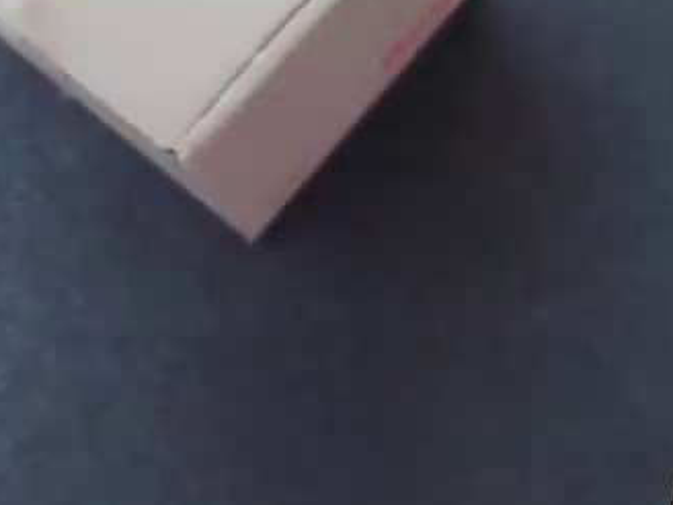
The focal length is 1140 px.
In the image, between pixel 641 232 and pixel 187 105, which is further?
pixel 641 232

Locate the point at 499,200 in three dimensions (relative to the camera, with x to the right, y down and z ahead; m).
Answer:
(0.055, -0.018, 0.373)

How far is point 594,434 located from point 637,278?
0.053 m

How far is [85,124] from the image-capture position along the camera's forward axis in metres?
0.399

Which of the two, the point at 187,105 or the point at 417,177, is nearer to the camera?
the point at 187,105

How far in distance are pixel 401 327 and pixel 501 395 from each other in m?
0.040

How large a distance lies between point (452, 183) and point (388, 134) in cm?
2.8

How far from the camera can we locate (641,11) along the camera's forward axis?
384 mm

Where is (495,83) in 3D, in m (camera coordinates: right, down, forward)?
(0.056, -0.059, 0.384)

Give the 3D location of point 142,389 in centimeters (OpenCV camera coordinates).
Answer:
(-6.4, 4.5, 37.3)

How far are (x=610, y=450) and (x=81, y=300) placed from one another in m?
0.186

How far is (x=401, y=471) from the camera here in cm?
35.6

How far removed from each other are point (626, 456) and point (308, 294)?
0.118 meters

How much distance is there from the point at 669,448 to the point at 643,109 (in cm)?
11.6

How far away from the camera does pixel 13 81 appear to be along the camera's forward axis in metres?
0.407

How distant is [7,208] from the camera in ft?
1.295

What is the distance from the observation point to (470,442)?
0.355 metres

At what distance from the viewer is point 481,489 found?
0.351m

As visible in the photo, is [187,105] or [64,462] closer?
[187,105]

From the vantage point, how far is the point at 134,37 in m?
0.304

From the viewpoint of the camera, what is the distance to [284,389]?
367 mm
